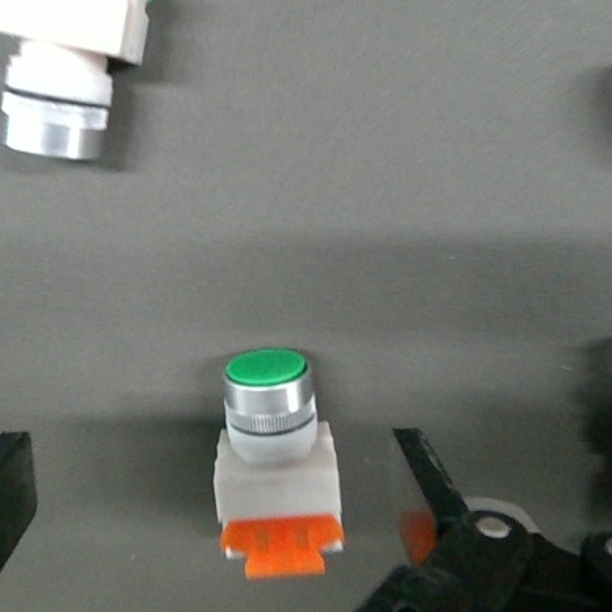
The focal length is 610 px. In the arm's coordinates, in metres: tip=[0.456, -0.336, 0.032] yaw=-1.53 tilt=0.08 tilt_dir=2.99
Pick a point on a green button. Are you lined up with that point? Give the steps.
Green button: at (275, 461)
Spot straight below the gripper: (223, 408)
Offset right in the picture: about 0.017 m
Offset up in the picture: about -0.005 m
Picture right, in the arm's axes = (cos(yaw), sin(yaw)) = (cos(-1.53), sin(-1.53)) = (0.041, -0.999)
Picture up, in the arm's axes = (-sin(yaw), cos(yaw)) = (0.999, 0.041)
Move = offset right * picture right + offset up * picture up = 0.017 * (0.041, -0.999) + (-0.005) * (0.999, 0.041) = (-0.004, -0.017) m
Goal = tip + move = (0.456, -0.336) + (-0.004, -0.017) = (0.452, -0.353) m
Length of the move = sqrt((-0.004)^2 + (-0.017)^2) = 0.017 m
Lined up (within 0.02 m)? 0.017 < 0.02, so yes
